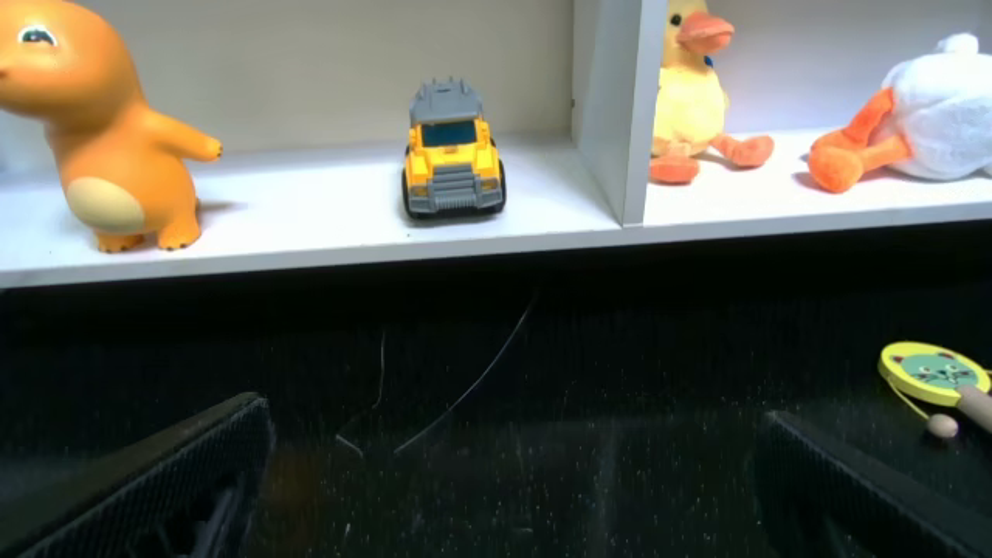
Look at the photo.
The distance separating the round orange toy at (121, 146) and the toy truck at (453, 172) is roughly 18.9 cm.
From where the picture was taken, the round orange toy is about 28.3 cm away.
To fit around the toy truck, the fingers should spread 5.5 cm.
